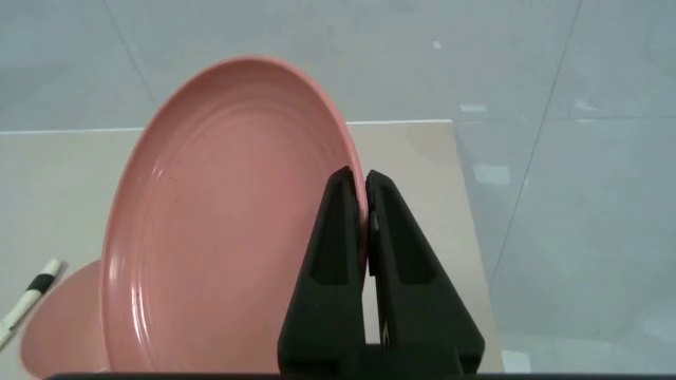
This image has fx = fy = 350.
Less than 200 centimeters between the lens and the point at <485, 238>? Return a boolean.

true

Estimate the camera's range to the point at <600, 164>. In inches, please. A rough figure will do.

I'd say 25 inches.

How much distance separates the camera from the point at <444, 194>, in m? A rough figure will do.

The depth is 0.49 meters.

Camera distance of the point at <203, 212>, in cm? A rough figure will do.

It's about 17 centimeters away.

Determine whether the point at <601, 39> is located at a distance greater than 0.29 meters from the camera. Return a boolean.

true

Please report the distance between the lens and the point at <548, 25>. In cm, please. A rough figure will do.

Roughly 50 centimeters.

